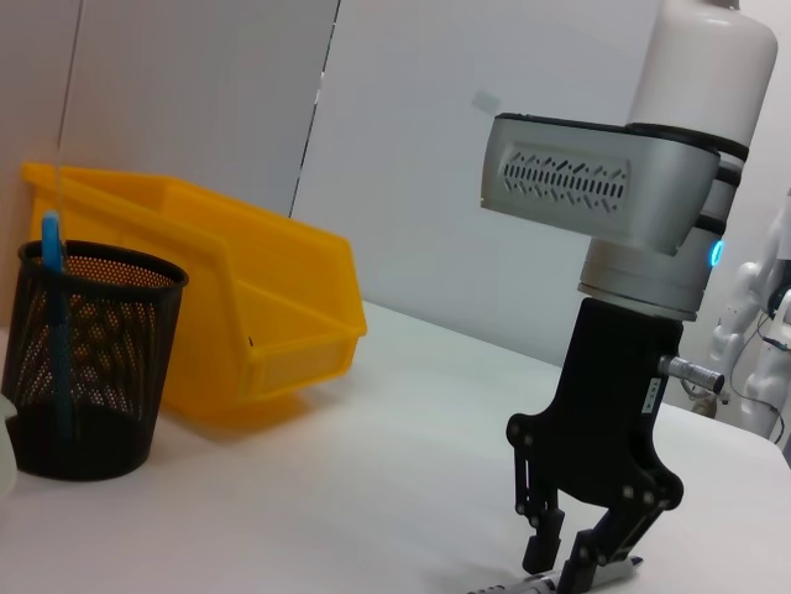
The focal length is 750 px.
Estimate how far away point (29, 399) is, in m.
0.372
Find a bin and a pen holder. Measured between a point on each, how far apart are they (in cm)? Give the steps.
Bin: at (286, 311), depth ≈ 57.1 cm
Pen holder: at (87, 359), depth ≈ 36.9 cm
Offset across the image ≈ 7.2 cm
Depth offset = 57.1 − 36.9 = 20.2 cm
Total distance = √(offset across the image² + depth offset²) = √(7.2² + 20.2²) = 21.4 cm
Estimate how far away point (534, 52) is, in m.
0.818
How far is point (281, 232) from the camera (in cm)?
57.3
